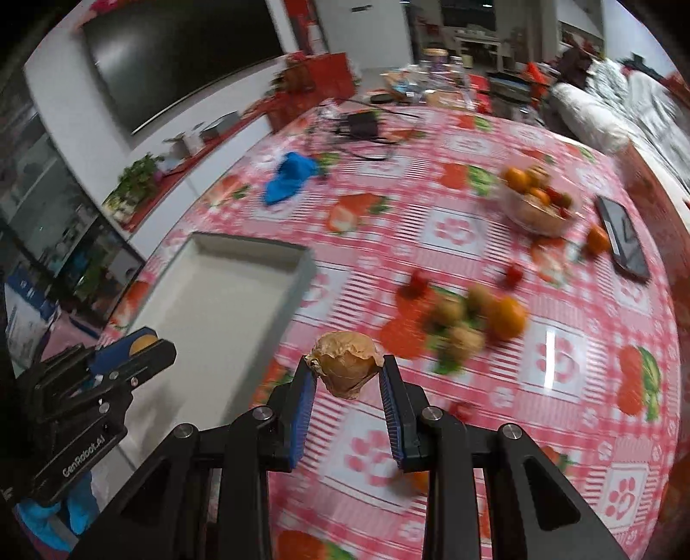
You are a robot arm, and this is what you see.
Input: To slip past the orange at <509, 317> without contact, should the gripper travel along the left or right part of the frame?
Output: left
Input: If you subtract the horizontal image position of the orange at <509, 317> from that of the papery husked fruit at <345, 364>, measured from the left edge, is the result positive?
Output: no
Input: Suppose a depth sensor's output is colored so far things are bright and near things are dark. Which of the papery husked fruit at <345, 364> or the orange at <509, 317> shows up darker?
Output: the papery husked fruit
Input: Flicking between left and right images of a stereo camera here, which would appear to jump less: the papery husked fruit at <345, 364> or the orange at <509, 317>?
Output: the orange
